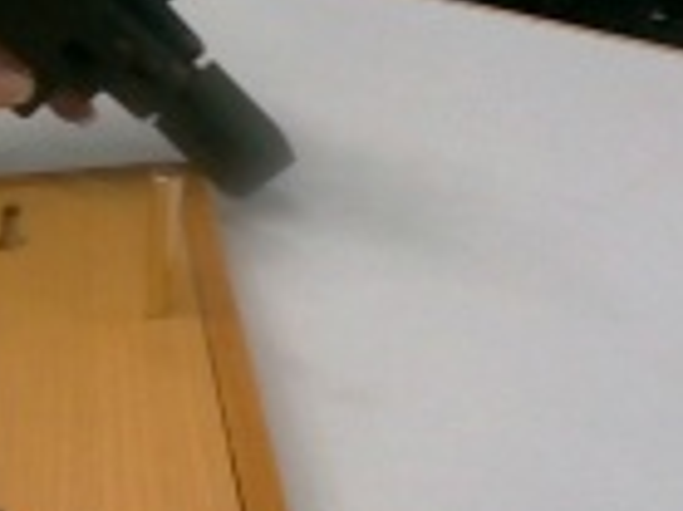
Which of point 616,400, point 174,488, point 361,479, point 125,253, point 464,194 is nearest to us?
point 174,488

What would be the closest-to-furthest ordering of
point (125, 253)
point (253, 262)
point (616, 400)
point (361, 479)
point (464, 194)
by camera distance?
point (361, 479) < point (616, 400) < point (125, 253) < point (253, 262) < point (464, 194)

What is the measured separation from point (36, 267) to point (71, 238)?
0.019 metres

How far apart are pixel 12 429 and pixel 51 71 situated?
10.9 centimetres

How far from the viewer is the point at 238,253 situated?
13.29 inches

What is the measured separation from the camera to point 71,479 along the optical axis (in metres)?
0.219

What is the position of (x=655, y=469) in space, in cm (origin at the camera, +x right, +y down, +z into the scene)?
(7.4, 5.1, 25.6)

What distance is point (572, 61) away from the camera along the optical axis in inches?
19.04

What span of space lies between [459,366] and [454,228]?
0.075 metres

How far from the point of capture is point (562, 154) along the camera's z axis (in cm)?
40.3

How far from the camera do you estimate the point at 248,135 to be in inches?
12.87

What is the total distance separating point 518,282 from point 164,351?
0.118m

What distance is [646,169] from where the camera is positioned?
1.289ft

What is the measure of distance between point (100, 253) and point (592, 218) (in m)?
0.162

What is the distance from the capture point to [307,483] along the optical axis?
250mm

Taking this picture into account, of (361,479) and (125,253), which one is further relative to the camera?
(125,253)

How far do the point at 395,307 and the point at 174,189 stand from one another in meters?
0.076

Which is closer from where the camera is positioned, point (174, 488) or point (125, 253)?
point (174, 488)

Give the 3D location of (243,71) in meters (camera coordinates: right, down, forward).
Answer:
(-0.043, -0.080, 0.467)

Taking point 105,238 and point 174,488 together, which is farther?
point 105,238

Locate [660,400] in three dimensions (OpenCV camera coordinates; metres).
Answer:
(0.082, 0.038, 0.279)

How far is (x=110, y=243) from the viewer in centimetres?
31.0

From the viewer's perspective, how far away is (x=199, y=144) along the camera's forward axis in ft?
1.070
